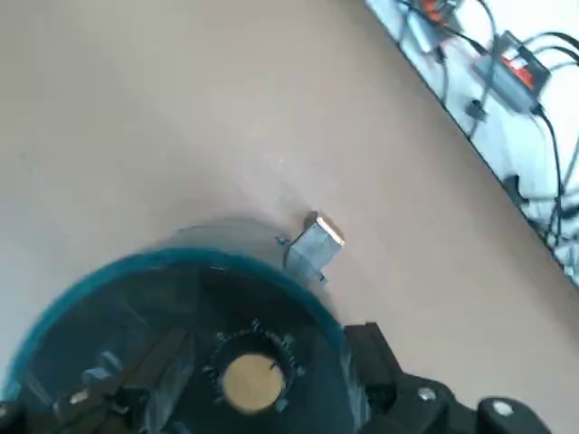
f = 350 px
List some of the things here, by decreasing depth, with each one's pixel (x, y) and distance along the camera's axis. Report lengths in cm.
1. gray electronic device: [519, 78], 46.0 cm
2. gray electronic device: [428, 37], 45.5 cm

